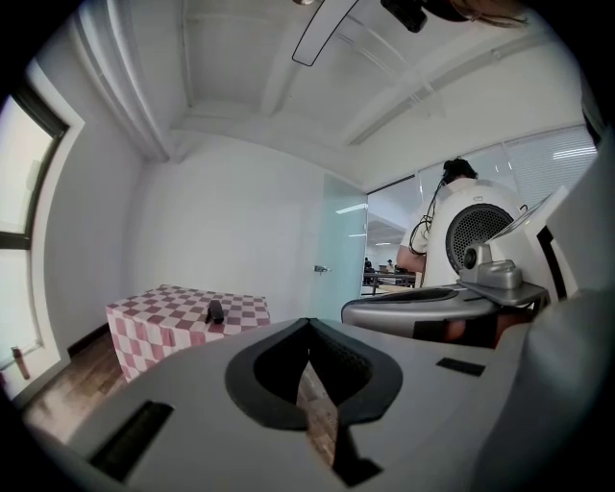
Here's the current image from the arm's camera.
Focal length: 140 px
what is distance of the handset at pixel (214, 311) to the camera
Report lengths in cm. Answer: It's 57.6 cm away.
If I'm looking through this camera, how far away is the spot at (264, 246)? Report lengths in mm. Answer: 1681 mm from the camera.
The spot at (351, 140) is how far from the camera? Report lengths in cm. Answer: The spot at (351, 140) sits about 240.0 cm away.
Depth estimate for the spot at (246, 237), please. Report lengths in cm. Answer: 159.2 cm or so.
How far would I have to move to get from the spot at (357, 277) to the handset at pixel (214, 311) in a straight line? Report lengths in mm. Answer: Best guess: 1982 mm.
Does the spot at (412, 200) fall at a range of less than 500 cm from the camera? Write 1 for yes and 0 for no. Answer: 1
